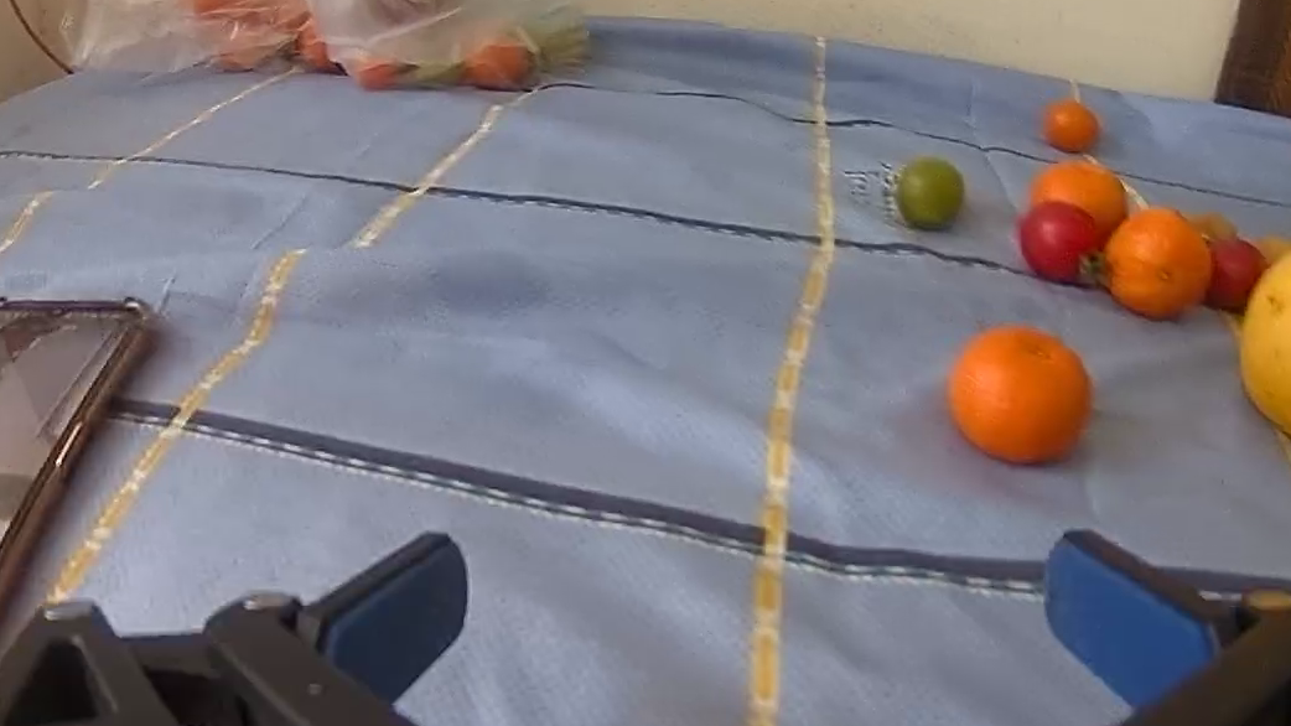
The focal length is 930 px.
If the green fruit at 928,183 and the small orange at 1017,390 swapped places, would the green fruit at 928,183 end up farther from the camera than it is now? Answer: No
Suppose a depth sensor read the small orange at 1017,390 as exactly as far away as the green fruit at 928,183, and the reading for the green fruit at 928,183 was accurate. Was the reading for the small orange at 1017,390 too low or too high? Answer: Too high
